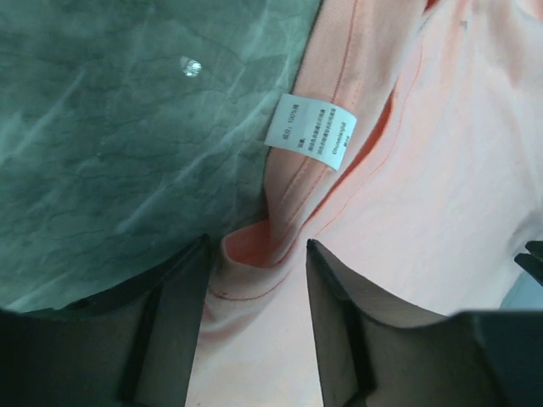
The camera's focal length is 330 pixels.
whether the collar at (x=247, y=246) is farther from the viewer than the spot at (x=339, y=363) -> Yes
In this picture, how far from the camera is the white care label at (x=311, y=131), in cm? -> 13.5
Which lies at a shorter distance from the camera: the spot at (x=493, y=180) or the spot at (x=96, y=224)? -> spot at (x=96, y=224)
Depth comparison between the spot at (x=523, y=259) and the spot at (x=208, y=323): which is farther? -> spot at (x=523, y=259)
What's the spatial distance between the spot at (x=337, y=114) and the collar at (x=247, y=246), in cm? -> 7.0
Estimate the distance between the camera and the spot at (x=337, y=114). (Unit: cm) -> 13.7
Does the spot at (x=63, y=184) lie beyond 5 centimeters of the camera? -> Yes
